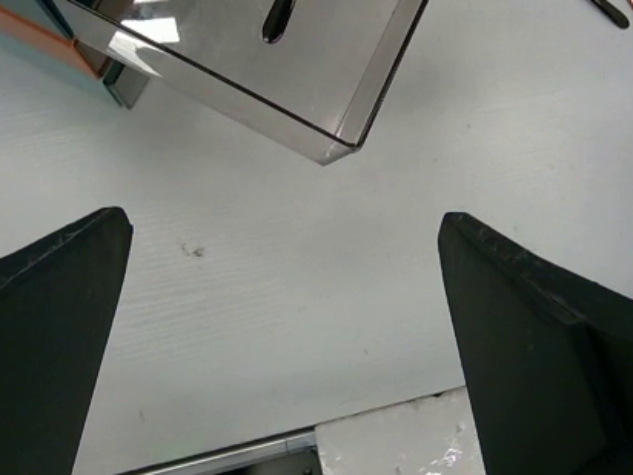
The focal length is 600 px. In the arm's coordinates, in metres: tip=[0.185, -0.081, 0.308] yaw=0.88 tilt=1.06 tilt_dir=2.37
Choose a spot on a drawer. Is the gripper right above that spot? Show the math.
Drawer: pixel (186, 29)
Going straight down, the gripper lands at: (241, 246)
Error right in the picture ≈ -0.045 m
Error up in the picture ≈ 0.164 m
Picture right, in the arm's axes = (cos(yaw), sin(yaw)) = (cos(0.88), sin(0.88)) = (0.637, 0.771)
Picture up, in the arm's axes = (-sin(yaw), cos(yaw)) = (-0.771, 0.637)
Move = error right × picture right + error up × picture up = -0.045 × (0.637, 0.771) + 0.164 × (-0.771, 0.637) = (-0.155, 0.070) m
Target = tip + move = (0.185, -0.081) + (-0.155, 0.070) = (0.030, -0.011) m
Distance to move = √((-0.155)² + 0.070²) = 0.170 m
Lined up (within 0.02 m)? 0.170 ≥ 0.02, so no
